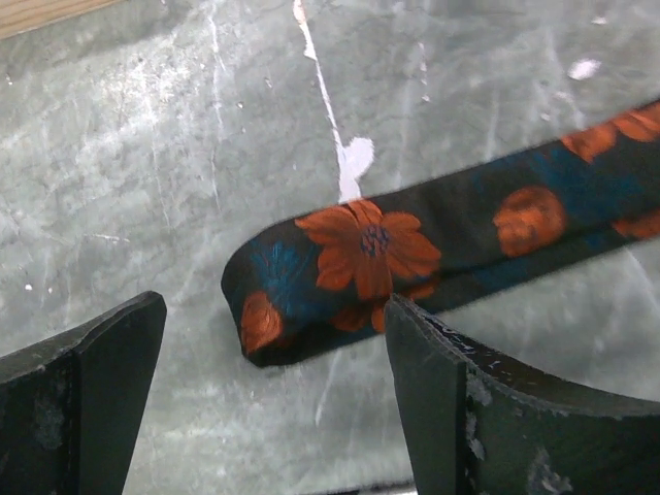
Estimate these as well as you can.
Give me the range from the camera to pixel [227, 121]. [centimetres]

16.8 cm

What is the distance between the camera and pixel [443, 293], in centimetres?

16.0 cm

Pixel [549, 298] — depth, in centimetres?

16.6 cm

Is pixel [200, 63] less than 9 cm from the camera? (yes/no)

no

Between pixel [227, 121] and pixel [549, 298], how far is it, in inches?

5.3 in

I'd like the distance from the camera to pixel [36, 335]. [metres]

0.189 m

